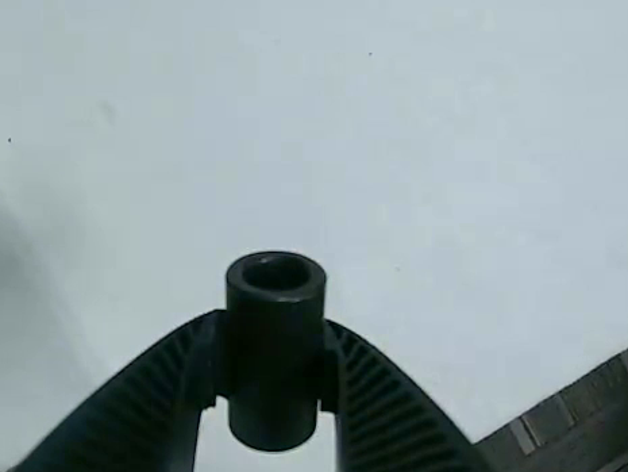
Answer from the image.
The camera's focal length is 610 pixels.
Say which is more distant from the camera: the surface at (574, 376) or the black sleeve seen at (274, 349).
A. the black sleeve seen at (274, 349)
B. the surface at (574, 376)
B
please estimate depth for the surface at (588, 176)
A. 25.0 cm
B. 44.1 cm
A
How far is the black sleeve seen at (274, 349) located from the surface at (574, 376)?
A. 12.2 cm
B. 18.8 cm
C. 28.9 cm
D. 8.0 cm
B
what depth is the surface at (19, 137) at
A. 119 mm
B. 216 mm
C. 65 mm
B
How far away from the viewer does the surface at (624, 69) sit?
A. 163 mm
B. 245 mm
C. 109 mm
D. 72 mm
B
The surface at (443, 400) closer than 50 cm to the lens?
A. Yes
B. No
A
